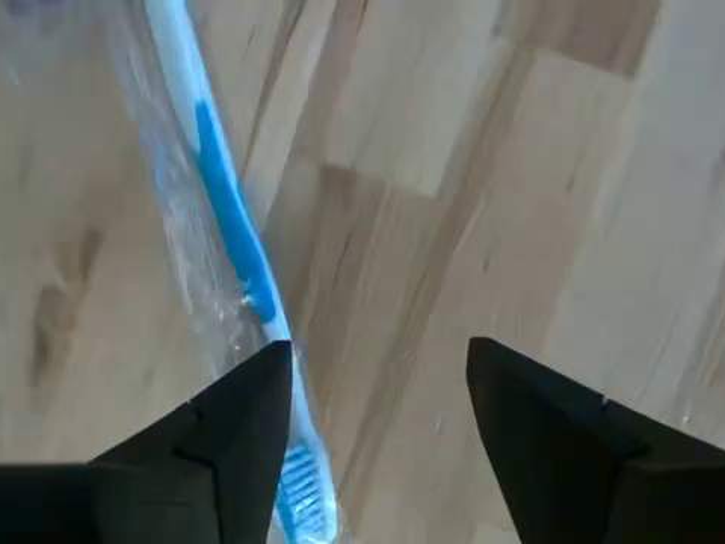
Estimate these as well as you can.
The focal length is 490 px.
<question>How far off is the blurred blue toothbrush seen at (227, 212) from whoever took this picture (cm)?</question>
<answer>13.6</answer>
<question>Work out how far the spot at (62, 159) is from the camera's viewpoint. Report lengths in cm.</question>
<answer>13.3</answer>
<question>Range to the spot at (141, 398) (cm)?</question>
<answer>13.9</answer>
